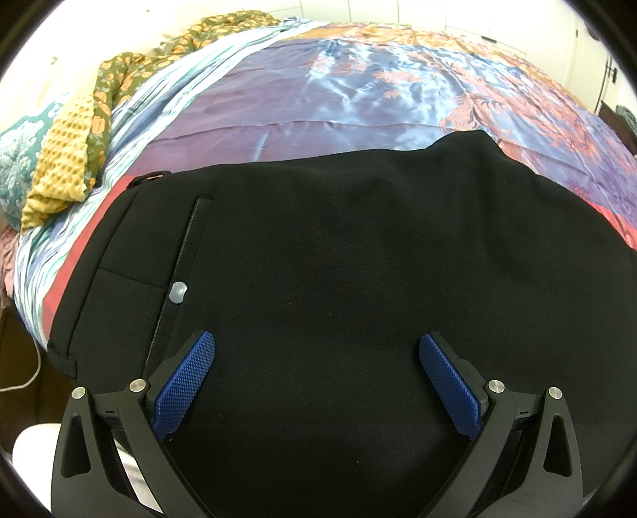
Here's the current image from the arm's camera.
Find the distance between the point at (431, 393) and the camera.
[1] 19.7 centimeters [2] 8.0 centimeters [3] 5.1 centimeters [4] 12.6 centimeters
2
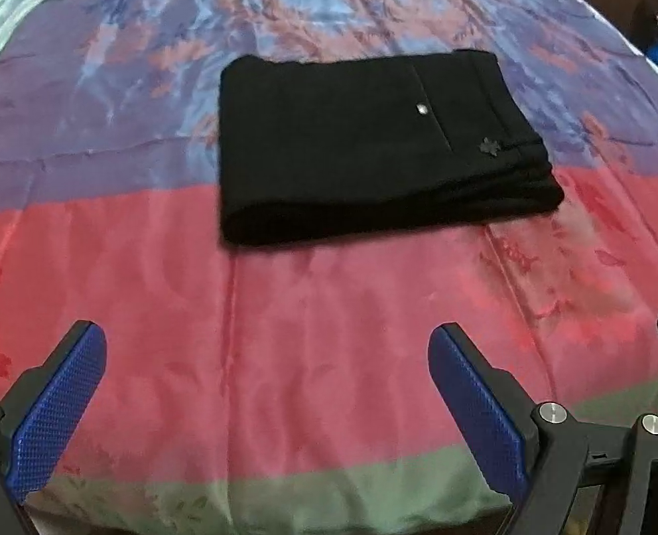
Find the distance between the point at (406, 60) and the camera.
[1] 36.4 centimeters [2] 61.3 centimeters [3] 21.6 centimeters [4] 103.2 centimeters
1
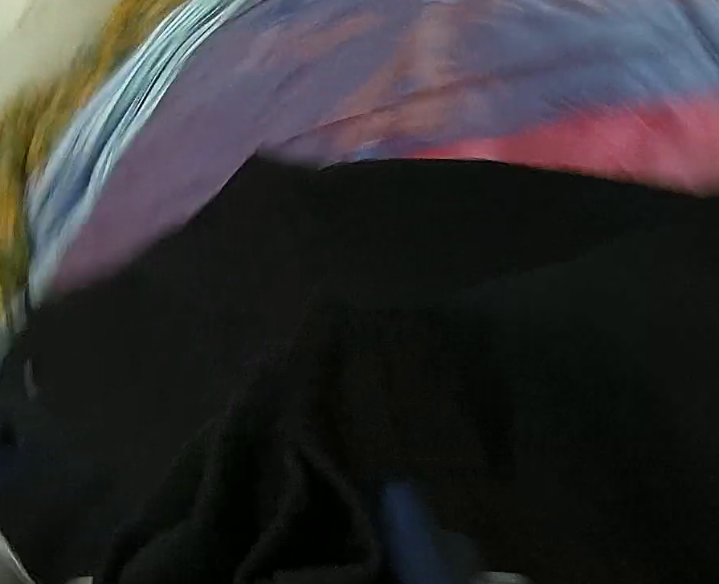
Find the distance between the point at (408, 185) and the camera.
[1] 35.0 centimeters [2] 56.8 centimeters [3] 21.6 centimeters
3
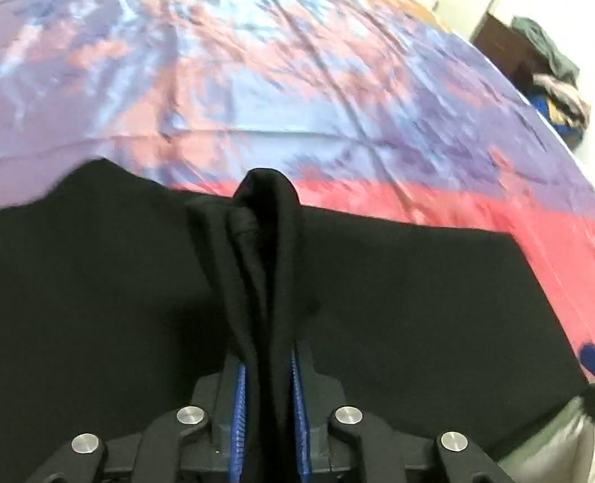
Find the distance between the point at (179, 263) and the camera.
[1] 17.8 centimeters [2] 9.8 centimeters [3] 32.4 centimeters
1
